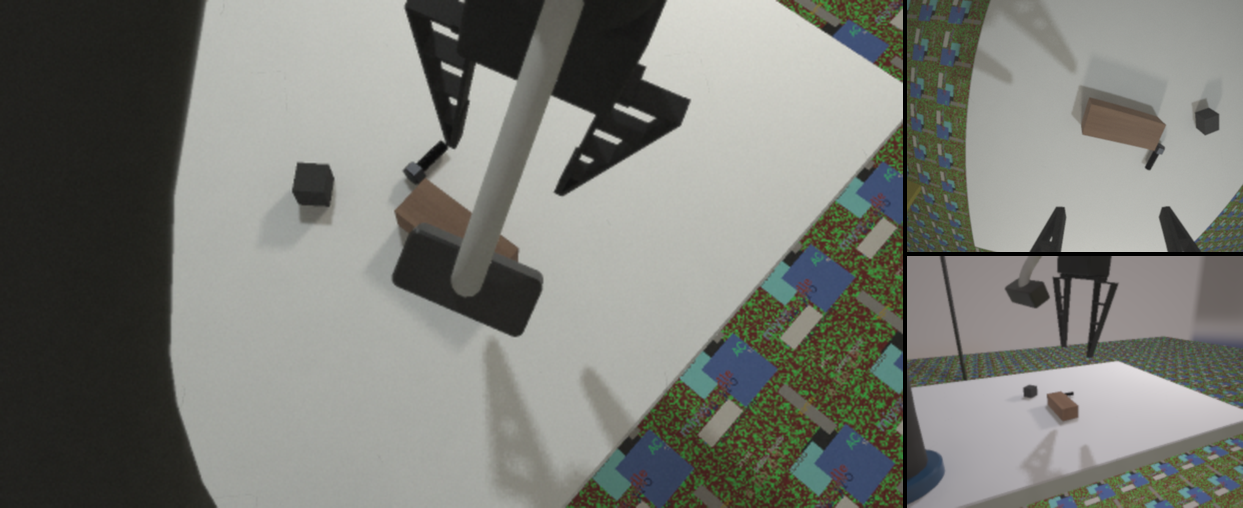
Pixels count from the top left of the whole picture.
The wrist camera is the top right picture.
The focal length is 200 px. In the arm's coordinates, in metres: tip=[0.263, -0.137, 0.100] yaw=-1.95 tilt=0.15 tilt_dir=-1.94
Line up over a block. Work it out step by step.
Block: pixel (1121, 124)
Going straight down, the gripper lands at: (1092, 131)
Offset right in the picture ≈ 0.028 m
Offset up in the picture ≈ 0.018 m
Picture right, in the arm's axes = (cos(yaw), sin(yaw)) = (cos(-1.95), sin(-1.95)) = (-0.370, -0.929)
Picture up, in the arm's axes = (-sin(yaw), cos(yaw)) = (0.929, -0.370)
Move = offset right × picture right + offset up × picture up = 0.028 × (-0.370, -0.929) + 0.018 × (0.929, -0.370) = (0.006, -0.033) m
Target = tip + move = (0.263, -0.137) + (0.006, -0.033) = (0.269, -0.170) m
Distance to move = √(0.006² + (-0.033)²) = 0.034 m
Lined up to begin with (within 0.02 m)? 0.034 ≥ 0.02, so no
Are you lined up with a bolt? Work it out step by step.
Bolt: pixel (1154, 156)
Going straight down, the gripper lands at: (1092, 131)
Offset right in the picture ≈ 0.081 m
Offset up in the picture ≈ -0.035 m
Picture right, in the arm's axes = (cos(yaw), sin(yaw)) = (cos(-1.95), sin(-1.95)) = (-0.370, -0.929)
Picture up, in the arm's axes = (-sin(yaw), cos(yaw)) = (0.929, -0.370)
Move = offset right × picture right + offset up × picture up = 0.081 × (-0.370, -0.929) + (-0.035) × (0.929, -0.370) = (-0.062, -0.062) m
Target = tip + move = (0.263, -0.137) + (-0.062, -0.062) = (0.201, -0.199) m
Distance to move = √((-0.062)² + (-0.062)²) = 0.088 m
Lined up (within 0.02 m)? 0.088 ≥ 0.02, so no
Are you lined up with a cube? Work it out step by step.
Cube: pixel (1207, 121)
Going straight down, the gripper lands at: (1092, 131)
Offset right in the picture ≈ 0.141 m
Offset up in the picture ≈ 0.021 m
Picture right, in the arm's axes = (cos(yaw), sin(yaw)) = (cos(-1.95), sin(-1.95)) = (-0.370, -0.929)
Picture up, in the arm's axes = (-sin(yaw), cos(yaw)) = (0.929, -0.370)
Move = offset right × picture right + offset up × picture up = 0.141 × (-0.370, -0.929) + 0.021 × (0.929, -0.370) = (-0.033, -0.139) m
Target = tip + move = (0.263, -0.137) + (-0.033, -0.139) = (0.230, -0.276) m
Distance to move = √((-0.033)² + (-0.139)²) = 0.143 m
Lined up (within 0.02 m)? 0.143 ≥ 0.02, so no
